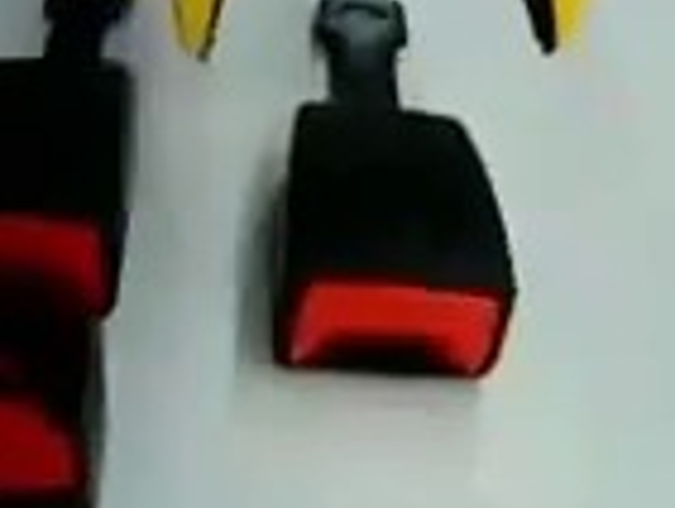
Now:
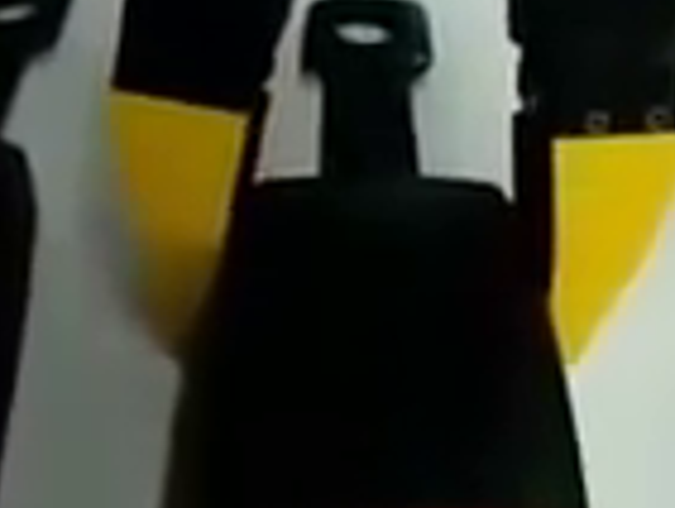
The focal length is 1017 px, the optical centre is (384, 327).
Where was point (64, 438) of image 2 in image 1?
[160, 258]
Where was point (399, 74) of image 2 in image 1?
[385, 47]
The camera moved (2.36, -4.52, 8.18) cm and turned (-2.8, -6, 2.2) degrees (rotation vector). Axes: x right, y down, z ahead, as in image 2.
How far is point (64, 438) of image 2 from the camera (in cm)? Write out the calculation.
In image 1: (160, 258)
Lens distortion: too large to triangulate
Depth by eye: about 16.3 cm
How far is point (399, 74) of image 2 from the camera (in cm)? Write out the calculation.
In image 1: (385, 47)
Lens distortion: small
With the camera's turn undone = (385, 47) rotated by (2.8, 6, -2.2) degrees = (481, -11)
Parallax in y = -11 - 74 = -85 px
Pixels from centre = -11 - 327 = -338 px
Depth = (focal length * move down - pixels from centre * move ahead) / parallax = (1017 * (-4.52) - (-338) * 8.18) / (-85) = (-4596.84 - (-2764.84)) / (-85) = -1832 / (-85) = 21.6 cm
